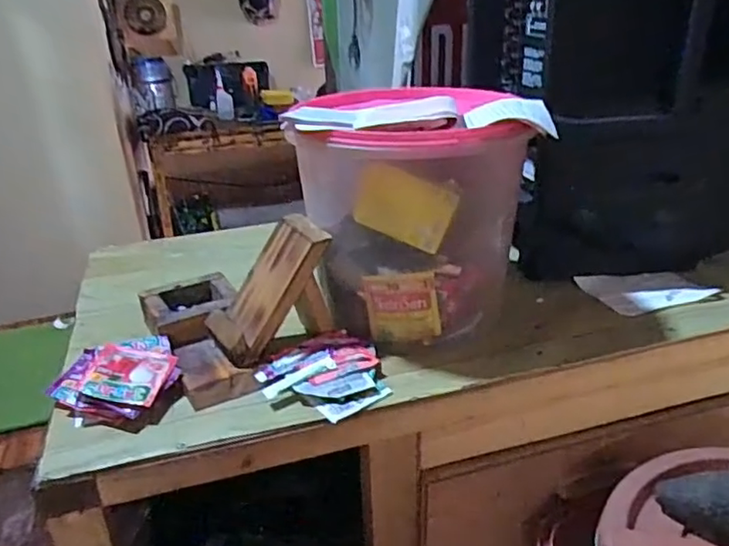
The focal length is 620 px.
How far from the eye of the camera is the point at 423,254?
2.007 feet

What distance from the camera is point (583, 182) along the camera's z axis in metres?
0.713

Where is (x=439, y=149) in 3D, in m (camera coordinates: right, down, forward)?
(0.067, -0.110, 0.552)

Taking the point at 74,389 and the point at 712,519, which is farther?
the point at 74,389

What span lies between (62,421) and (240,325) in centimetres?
18.4

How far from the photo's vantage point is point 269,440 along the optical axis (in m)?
0.555

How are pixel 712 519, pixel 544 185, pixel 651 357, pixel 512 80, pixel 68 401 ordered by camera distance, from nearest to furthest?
pixel 712 519 < pixel 68 401 < pixel 651 357 < pixel 544 185 < pixel 512 80

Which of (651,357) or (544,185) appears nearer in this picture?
(651,357)

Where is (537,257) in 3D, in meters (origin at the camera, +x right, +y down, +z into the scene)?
(0.217, -0.019, 0.777)

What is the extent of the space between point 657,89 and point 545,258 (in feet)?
0.740

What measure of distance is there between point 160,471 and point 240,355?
13.0 cm

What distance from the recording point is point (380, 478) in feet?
2.011

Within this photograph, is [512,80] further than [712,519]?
Yes

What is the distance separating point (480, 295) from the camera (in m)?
0.654

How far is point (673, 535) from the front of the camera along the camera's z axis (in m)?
0.545

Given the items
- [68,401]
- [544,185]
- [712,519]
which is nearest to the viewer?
[712,519]

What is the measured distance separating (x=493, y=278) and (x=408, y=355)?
0.407 ft

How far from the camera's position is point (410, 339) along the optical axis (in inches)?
25.56

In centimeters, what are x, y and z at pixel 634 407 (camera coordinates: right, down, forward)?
(28.6, 14.3, 65.7)

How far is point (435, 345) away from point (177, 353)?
0.269m

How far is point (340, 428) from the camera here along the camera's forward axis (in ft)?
1.869

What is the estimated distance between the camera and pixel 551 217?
2.418 ft

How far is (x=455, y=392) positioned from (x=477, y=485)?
0.402 feet
